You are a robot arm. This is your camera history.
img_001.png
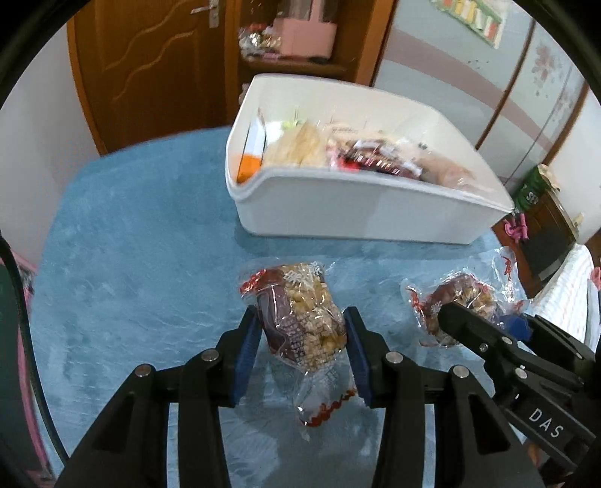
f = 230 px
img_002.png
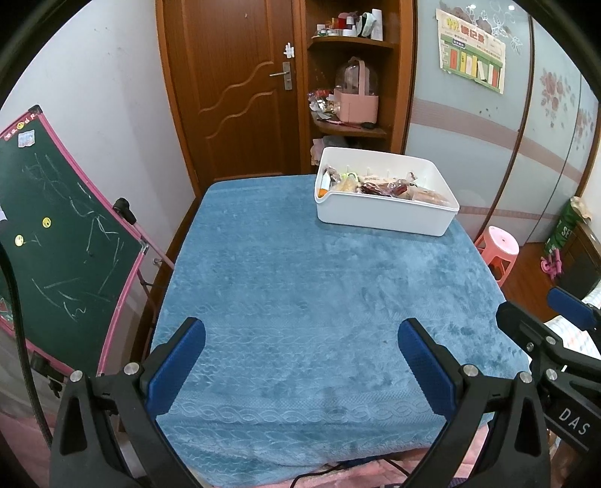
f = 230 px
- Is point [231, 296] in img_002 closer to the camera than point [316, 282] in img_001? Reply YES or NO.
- NO
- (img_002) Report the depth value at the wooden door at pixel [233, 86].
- 111.2 cm
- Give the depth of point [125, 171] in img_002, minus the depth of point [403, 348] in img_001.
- 67.9 cm
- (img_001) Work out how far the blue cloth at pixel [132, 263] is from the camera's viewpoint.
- 17.0 cm
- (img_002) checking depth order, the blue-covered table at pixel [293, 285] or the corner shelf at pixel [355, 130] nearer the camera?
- the blue-covered table
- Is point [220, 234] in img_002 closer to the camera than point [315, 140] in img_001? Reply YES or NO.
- NO
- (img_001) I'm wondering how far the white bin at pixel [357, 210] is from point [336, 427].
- 15.9 cm
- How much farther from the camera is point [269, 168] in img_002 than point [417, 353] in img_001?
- 140.3 cm
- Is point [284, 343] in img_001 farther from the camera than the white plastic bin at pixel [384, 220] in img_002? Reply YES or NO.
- NO
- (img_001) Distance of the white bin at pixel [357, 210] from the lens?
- 16.8 cm
